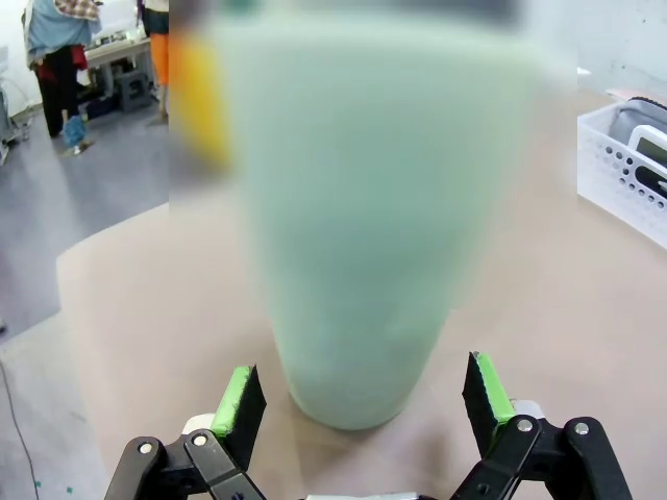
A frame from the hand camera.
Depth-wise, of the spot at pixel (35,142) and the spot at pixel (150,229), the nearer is the spot at pixel (150,229).
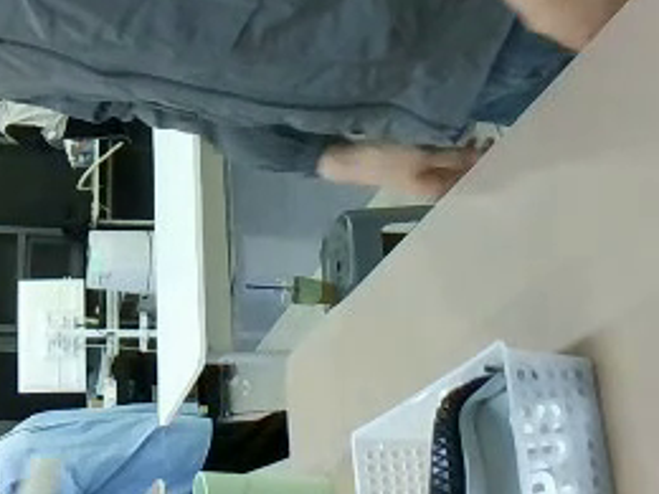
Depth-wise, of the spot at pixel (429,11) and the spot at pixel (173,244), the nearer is the spot at pixel (429,11).
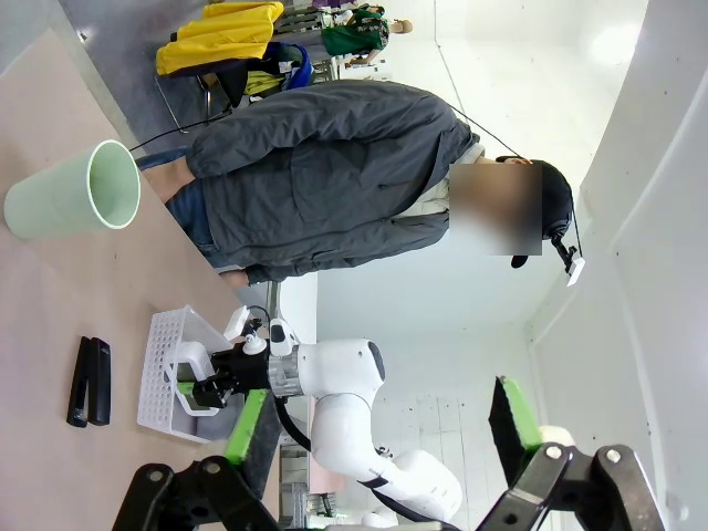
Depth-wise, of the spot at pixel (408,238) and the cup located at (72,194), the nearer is the cup located at (72,194).
